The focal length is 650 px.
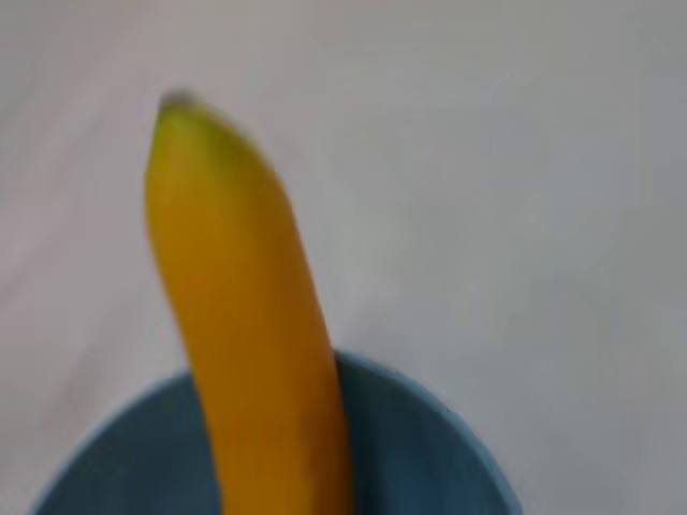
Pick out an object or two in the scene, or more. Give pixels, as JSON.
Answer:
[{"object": "bowl", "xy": [429, 451]}, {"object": "banana", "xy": [246, 322]}]

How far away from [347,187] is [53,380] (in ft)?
0.559

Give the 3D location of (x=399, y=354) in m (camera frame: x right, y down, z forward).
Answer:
(0.021, 0.040, 0.274)

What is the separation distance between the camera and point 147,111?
1.342ft

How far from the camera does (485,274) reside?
285 mm

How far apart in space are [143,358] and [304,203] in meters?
0.109

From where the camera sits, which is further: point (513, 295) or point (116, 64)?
point (116, 64)

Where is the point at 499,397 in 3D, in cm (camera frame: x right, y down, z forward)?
(5.8, 5.4, 25.3)

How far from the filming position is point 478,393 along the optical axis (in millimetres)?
256

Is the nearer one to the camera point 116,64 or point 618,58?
point 618,58

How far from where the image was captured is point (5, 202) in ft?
1.296

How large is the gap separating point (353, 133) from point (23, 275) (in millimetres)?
196

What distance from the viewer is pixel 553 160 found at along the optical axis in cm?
30.9

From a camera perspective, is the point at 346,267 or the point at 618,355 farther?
the point at 346,267

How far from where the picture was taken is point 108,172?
0.386m

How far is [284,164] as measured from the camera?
353mm

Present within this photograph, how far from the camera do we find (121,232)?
0.356 metres

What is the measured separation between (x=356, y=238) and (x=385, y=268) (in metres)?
0.024
